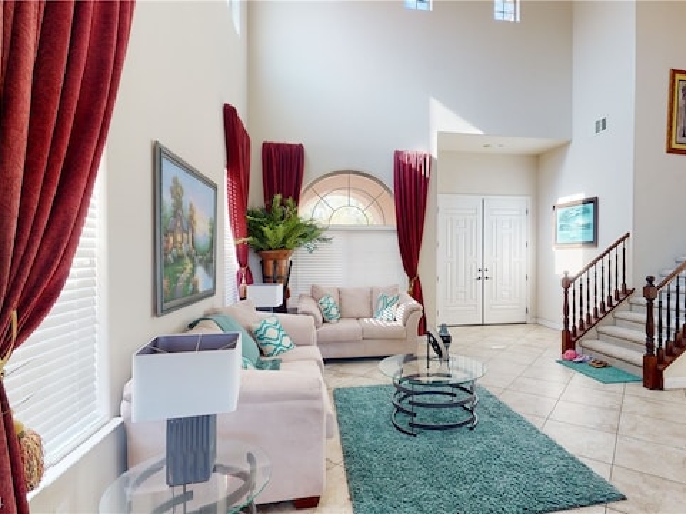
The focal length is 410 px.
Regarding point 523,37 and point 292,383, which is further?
point 523,37

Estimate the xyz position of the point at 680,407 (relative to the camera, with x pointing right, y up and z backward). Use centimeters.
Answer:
(271, -121, -299)

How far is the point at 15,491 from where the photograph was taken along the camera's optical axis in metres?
1.03

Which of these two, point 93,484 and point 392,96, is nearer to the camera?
point 93,484

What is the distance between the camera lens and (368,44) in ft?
18.2

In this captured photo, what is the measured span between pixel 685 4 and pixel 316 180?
504 cm

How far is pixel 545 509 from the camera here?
6.18ft

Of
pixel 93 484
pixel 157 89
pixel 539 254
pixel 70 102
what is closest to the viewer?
pixel 70 102

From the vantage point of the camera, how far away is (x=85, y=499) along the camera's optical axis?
1.68 m

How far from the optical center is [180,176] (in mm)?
2751

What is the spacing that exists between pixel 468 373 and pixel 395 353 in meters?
1.72

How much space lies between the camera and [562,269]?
5.97 m

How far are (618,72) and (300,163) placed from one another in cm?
418

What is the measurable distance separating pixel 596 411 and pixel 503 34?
517 centimetres

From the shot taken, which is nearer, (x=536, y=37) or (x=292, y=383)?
(x=292, y=383)

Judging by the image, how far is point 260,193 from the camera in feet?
18.2

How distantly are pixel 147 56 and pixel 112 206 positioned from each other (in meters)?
0.87

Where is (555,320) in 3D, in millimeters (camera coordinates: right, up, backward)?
(3365, -1007, -6116)

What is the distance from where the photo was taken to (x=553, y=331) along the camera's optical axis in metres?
5.91

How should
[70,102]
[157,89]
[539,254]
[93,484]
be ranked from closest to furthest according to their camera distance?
[70,102] < [93,484] < [157,89] < [539,254]

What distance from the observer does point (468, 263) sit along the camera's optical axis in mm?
6649

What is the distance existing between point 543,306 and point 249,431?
19.3 feet

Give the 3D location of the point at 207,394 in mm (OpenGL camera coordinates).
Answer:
(-429, -446, -1374)
